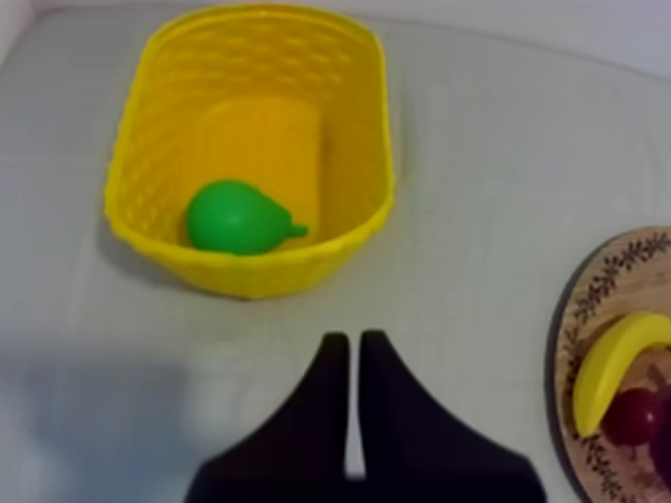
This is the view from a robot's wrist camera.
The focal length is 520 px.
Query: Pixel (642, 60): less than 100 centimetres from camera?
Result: Yes.
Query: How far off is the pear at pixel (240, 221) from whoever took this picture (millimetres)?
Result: 396 millimetres.
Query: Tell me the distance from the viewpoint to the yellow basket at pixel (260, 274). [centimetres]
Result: 33.3 centimetres.
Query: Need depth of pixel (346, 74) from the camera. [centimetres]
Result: 40.9 centimetres.
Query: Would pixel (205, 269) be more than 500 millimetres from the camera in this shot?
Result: No.
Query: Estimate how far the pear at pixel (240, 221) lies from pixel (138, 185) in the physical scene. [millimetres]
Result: 84 millimetres.
